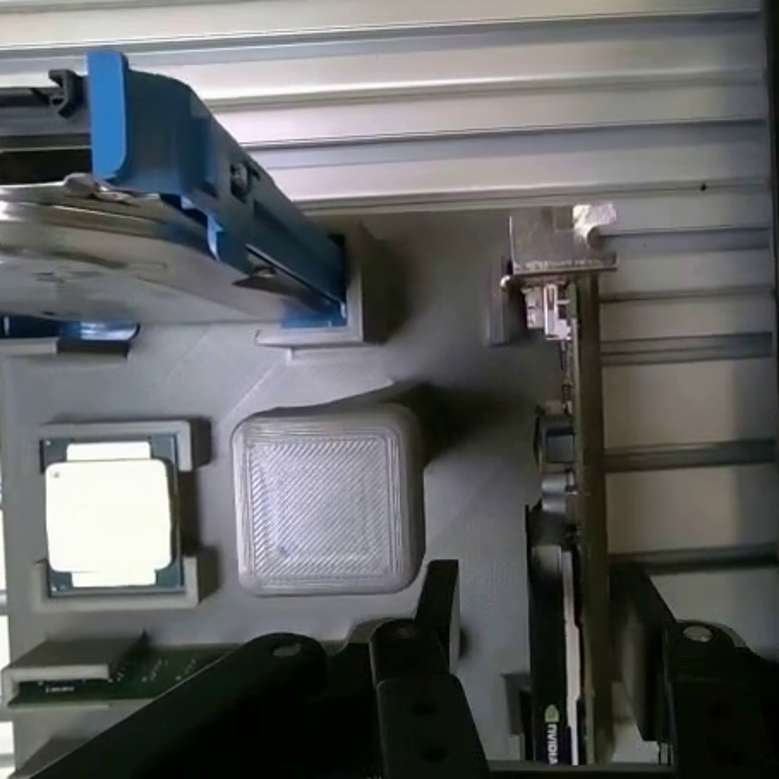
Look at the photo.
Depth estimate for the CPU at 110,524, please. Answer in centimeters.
roughly 22.5 cm
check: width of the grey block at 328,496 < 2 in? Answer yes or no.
yes
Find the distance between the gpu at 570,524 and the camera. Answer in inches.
roughly 6.6 in
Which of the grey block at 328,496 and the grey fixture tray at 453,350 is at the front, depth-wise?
the grey block
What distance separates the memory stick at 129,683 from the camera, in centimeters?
roughly 21.8 cm
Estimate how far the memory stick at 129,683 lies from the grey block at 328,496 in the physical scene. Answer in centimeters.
roughly 17.0 cm
